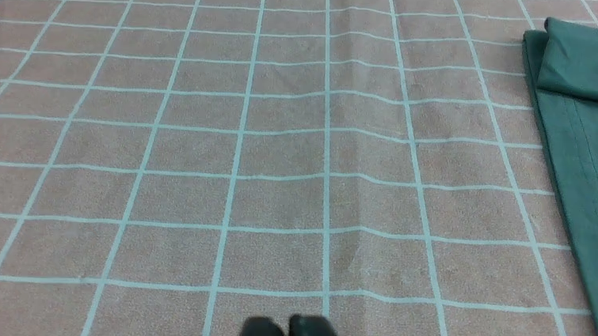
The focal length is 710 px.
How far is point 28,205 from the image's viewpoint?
0.33 m

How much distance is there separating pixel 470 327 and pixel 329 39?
0.816 feet

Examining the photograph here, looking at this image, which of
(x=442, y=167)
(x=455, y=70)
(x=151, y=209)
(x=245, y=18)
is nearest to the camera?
(x=151, y=209)

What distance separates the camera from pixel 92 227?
0.32 metres

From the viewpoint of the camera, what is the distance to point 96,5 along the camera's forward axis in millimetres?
505

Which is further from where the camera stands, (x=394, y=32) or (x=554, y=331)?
(x=394, y=32)

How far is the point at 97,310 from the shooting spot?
0.28m

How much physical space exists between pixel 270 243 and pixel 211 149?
0.255 ft

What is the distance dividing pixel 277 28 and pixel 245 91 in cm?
8.6

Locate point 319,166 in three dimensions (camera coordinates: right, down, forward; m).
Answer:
(0.011, -0.001, 0.366)

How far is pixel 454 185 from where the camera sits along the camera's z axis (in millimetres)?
359

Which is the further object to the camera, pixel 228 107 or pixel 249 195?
pixel 228 107

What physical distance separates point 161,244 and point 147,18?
0.747 ft

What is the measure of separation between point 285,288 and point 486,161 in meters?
0.14

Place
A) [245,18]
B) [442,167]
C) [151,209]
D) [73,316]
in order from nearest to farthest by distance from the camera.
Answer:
[73,316]
[151,209]
[442,167]
[245,18]

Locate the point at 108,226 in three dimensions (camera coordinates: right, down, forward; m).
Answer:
(-0.087, 0.027, 0.324)

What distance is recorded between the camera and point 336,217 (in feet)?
1.10

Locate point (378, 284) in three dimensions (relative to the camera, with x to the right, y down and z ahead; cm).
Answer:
(3.3, 4.9, 30.2)

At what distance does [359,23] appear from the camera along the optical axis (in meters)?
0.50

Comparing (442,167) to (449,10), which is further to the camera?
(449,10)

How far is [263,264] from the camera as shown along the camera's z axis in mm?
309

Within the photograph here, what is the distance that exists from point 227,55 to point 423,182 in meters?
0.17

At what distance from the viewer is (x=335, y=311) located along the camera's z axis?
0.29 m
